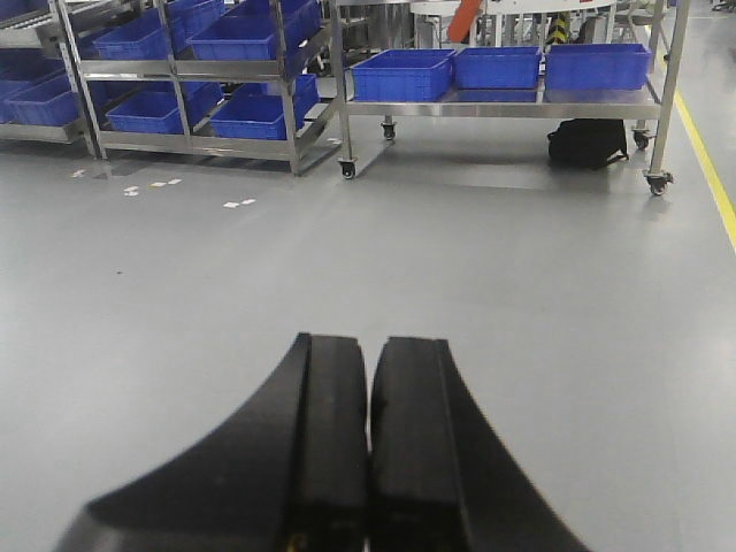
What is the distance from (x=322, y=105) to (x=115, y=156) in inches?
48.21

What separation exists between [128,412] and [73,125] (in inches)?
90.68

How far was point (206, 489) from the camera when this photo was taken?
7.0 centimetres

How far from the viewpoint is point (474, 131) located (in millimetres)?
3358

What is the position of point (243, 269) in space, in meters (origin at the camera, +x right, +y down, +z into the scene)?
(-0.383, 0.070, 2.011)

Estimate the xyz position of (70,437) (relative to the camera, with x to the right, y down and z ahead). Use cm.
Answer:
(-65.7, 44.1, 134.0)

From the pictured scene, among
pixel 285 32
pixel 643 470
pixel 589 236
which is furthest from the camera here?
pixel 285 32

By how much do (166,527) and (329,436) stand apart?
3.2 cm

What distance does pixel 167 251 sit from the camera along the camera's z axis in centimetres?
217.6

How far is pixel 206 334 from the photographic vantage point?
5.501 ft

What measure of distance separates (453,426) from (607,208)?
242.2cm

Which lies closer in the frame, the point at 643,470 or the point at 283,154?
the point at 643,470

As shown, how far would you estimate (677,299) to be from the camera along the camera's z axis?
169.5cm

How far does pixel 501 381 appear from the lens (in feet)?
4.681

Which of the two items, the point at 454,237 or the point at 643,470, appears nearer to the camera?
the point at 643,470

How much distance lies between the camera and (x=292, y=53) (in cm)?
276.5

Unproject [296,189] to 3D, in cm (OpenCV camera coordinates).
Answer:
(-26.0, -29.0, 268.1)

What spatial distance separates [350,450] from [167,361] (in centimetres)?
159.6

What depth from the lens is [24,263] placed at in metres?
2.134

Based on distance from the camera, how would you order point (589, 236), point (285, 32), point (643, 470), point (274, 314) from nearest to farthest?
point (643, 470) < point (274, 314) < point (589, 236) < point (285, 32)

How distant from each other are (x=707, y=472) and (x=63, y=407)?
4.841 feet

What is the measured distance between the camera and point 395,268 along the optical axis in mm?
1957

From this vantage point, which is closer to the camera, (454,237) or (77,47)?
(454,237)
